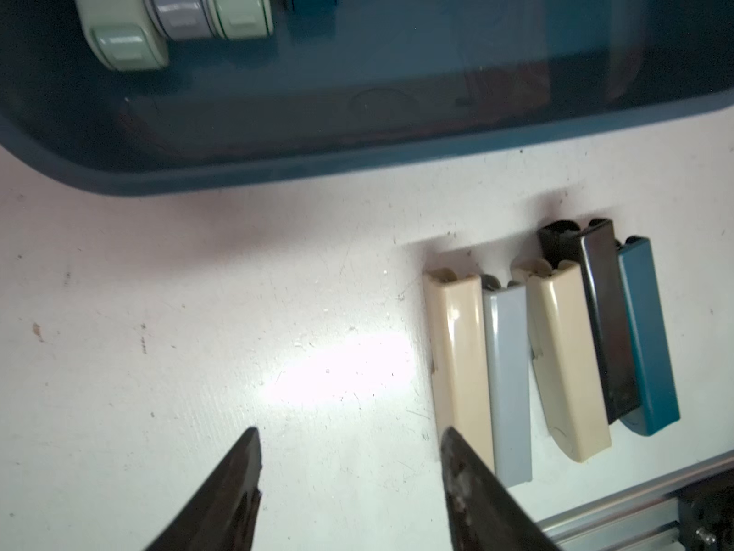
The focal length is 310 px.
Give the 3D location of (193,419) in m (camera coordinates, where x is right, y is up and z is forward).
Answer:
(-0.111, -0.086, 0.190)

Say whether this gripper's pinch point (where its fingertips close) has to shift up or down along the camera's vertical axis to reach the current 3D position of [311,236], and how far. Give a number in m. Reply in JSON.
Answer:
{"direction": "up", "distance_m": 0.072}

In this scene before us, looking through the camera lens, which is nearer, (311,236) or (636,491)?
(311,236)

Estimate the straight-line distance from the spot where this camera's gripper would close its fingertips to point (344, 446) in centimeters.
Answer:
13.6

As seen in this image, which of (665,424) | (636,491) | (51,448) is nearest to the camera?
(51,448)

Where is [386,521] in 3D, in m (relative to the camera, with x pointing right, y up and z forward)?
(0.013, -0.172, 0.234)

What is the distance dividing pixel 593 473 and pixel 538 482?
52 mm

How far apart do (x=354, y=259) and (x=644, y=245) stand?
18.4 centimetres

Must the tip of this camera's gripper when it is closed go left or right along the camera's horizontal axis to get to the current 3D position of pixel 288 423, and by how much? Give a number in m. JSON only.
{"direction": "left", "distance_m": 0.047}

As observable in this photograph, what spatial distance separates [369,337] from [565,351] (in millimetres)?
123

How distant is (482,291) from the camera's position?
0.191 m

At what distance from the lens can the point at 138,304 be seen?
17.2 centimetres

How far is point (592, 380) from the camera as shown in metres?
0.213

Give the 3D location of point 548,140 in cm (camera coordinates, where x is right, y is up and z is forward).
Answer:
(7.4, 5.2, 13.1)

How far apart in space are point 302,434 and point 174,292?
4.73 inches

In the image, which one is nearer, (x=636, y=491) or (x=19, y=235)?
(x=19, y=235)

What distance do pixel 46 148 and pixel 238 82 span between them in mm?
99

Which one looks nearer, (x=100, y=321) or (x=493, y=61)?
(x=100, y=321)

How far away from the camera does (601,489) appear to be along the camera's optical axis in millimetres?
275

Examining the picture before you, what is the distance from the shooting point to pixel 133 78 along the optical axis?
0.154 meters

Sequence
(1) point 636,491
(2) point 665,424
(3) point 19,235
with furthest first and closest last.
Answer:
(1) point 636,491 > (2) point 665,424 > (3) point 19,235

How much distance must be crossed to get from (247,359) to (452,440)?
0.143 meters

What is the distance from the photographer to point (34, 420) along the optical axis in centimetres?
16.9

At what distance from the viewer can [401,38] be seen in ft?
0.594

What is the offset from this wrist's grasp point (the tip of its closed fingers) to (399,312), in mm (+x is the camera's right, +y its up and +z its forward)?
(28, 26, 114)

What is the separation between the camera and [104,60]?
135 millimetres

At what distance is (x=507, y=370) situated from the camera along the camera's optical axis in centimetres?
19.6
